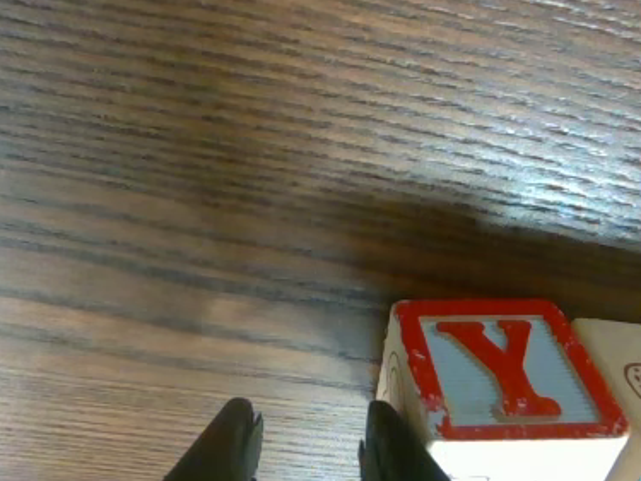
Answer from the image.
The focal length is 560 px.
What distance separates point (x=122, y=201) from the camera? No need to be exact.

86 millimeters

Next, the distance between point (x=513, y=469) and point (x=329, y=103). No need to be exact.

59 millimeters

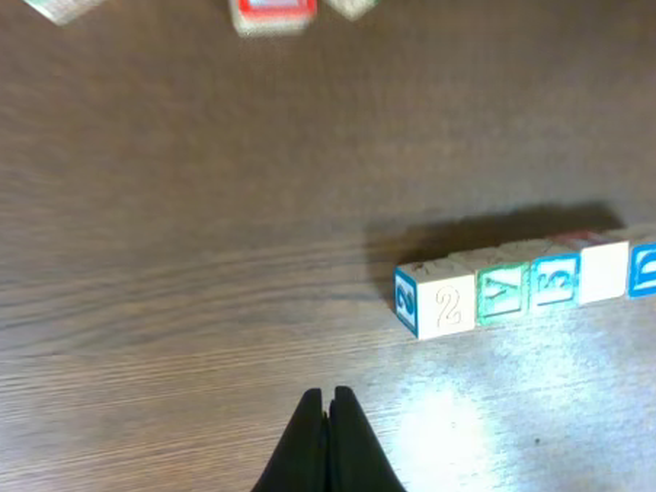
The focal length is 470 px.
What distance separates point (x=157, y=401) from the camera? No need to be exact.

235 millimeters

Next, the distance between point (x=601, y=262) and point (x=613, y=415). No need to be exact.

136 millimeters

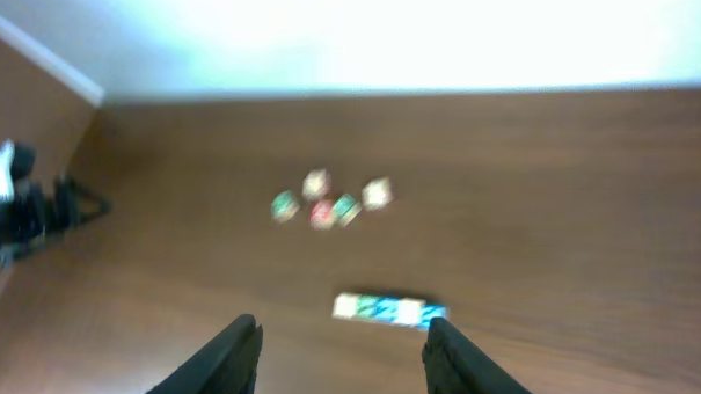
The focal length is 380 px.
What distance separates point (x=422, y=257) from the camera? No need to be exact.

584 millimeters

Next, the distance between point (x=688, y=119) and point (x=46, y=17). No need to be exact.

1154 millimeters

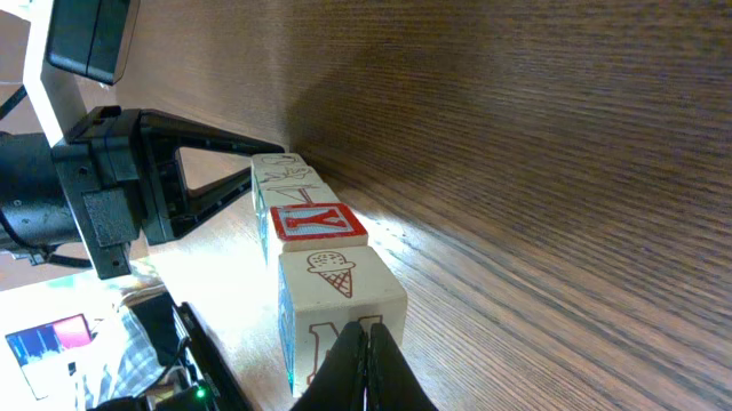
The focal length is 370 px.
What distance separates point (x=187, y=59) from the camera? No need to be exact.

365 millimeters

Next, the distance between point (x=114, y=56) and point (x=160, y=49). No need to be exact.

326 millimeters

